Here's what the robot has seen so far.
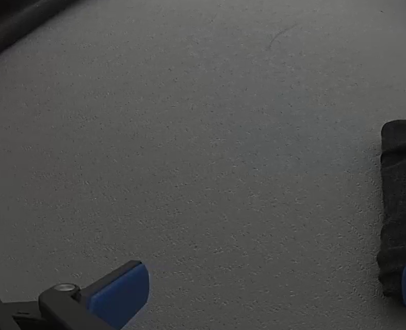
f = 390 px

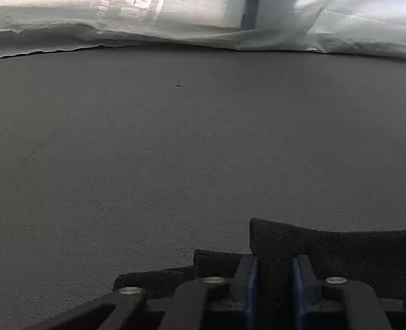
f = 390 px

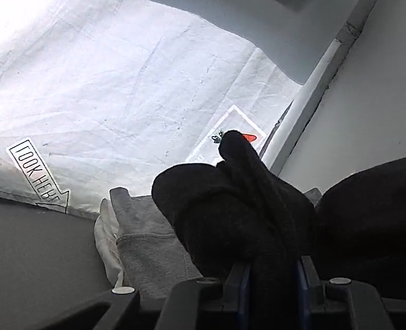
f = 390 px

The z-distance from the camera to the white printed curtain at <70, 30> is 47cm.
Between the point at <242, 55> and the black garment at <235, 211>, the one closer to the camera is the black garment at <235, 211>.
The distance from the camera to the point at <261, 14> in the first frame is 34cm.
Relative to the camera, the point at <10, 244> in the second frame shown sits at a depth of 20cm.
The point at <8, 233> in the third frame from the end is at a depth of 21cm.
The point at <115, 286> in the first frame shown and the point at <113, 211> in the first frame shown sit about 11cm from each other.
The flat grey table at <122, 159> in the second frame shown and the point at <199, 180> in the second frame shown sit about 6cm from each other.
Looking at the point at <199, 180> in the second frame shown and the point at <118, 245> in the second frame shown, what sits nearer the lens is the point at <118, 245> in the second frame shown.
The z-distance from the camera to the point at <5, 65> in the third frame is 46cm.
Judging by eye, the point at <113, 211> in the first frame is 22cm from the camera.
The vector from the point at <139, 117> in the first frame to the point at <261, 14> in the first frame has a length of 17cm.
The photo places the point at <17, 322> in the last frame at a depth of 38cm.
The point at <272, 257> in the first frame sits 20cm from the camera.
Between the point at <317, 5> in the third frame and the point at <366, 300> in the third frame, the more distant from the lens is the point at <317, 5> in the third frame.
